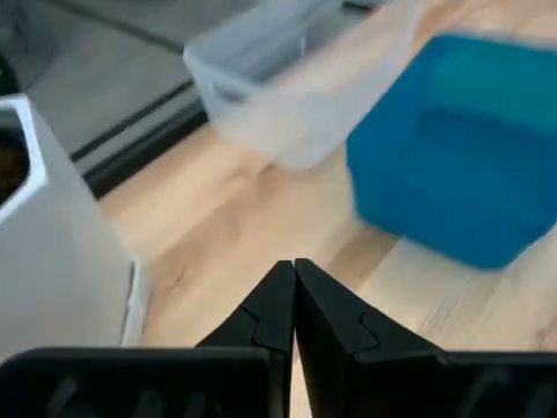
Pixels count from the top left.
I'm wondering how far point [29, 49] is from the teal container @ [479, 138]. Around 328 centimeters, point to point.
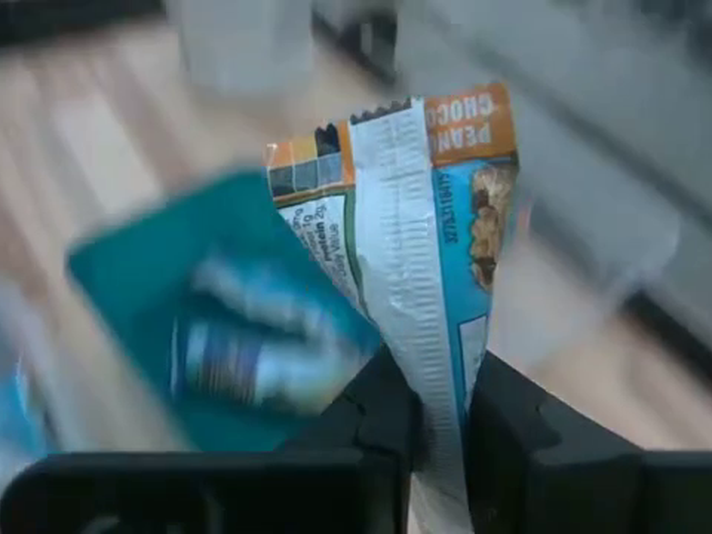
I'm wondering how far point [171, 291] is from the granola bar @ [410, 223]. Around 27 centimeters, point to point.
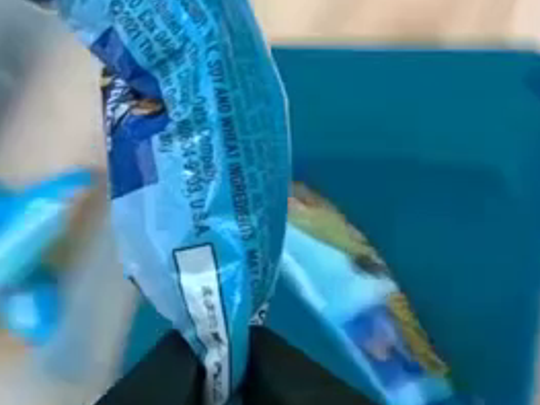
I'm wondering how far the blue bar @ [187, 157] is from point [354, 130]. Around 20 centimeters, point to point.
